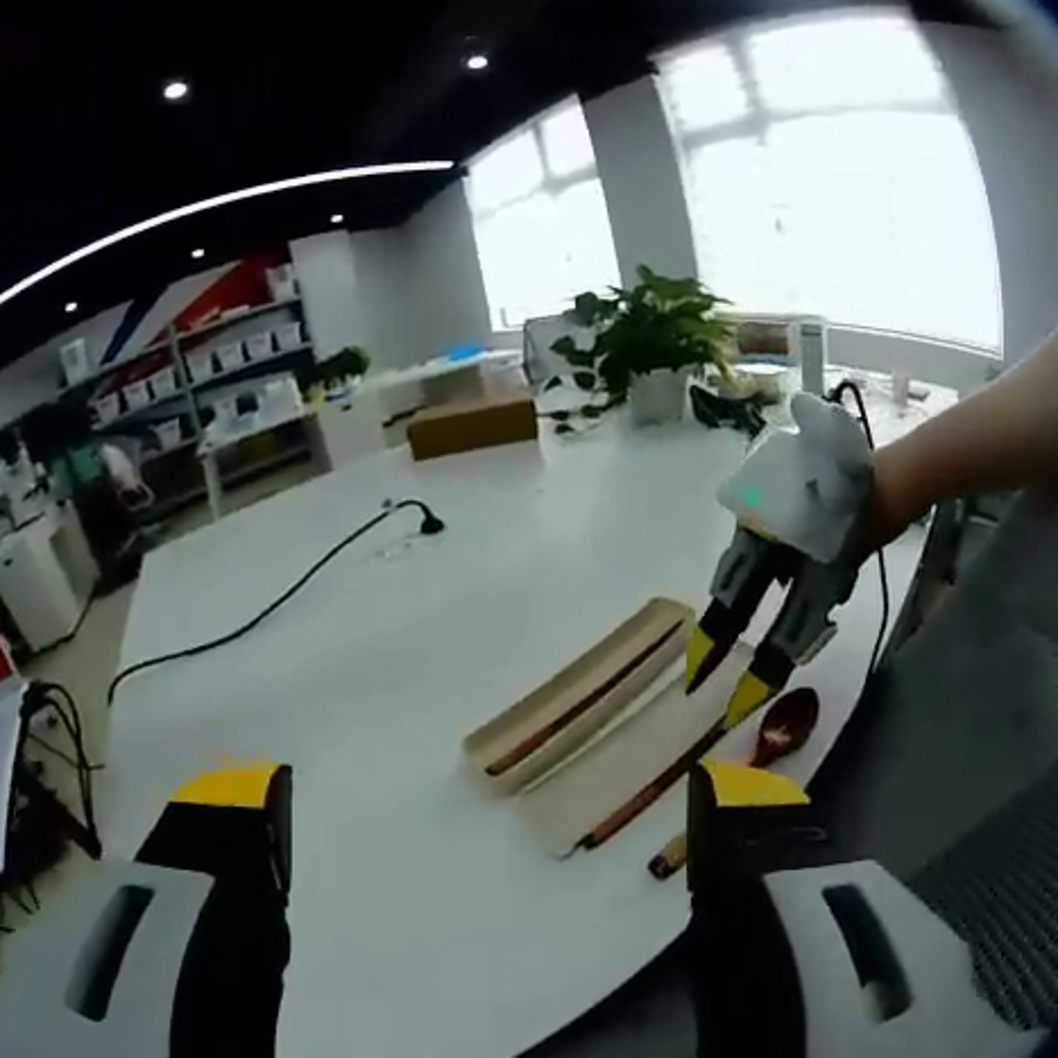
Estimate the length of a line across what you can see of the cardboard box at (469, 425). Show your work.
Real size ≈ 29.9 cm
Opposite edges: (408, 436), (535, 414)
Size in the image = √((535 - 408)² + (436 - 414)²) = 129 px
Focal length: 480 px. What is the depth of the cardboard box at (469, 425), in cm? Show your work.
Depth = focal length · real size / size in the image = 480 · 29.9 / 129 = 111.3 cm
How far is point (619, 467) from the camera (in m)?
0.834
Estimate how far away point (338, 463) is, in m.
3.063
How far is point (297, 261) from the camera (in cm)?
466.6
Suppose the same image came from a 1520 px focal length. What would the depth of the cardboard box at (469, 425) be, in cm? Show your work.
Depth = focal length · real size / size in the image = 1520 · 29.9 / 129 = 352.3 cm
